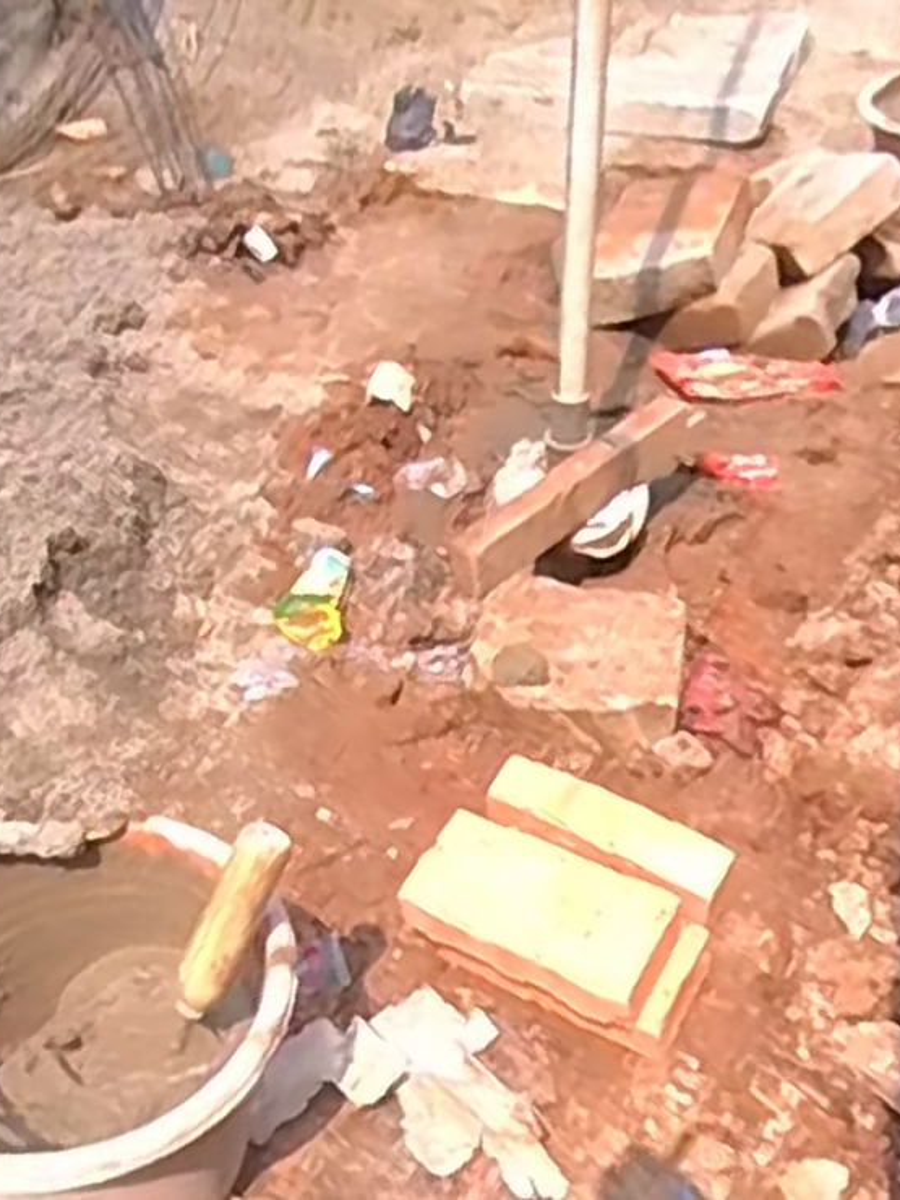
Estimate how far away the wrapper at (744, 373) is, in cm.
172.7
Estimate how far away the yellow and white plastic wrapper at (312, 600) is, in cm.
128.7
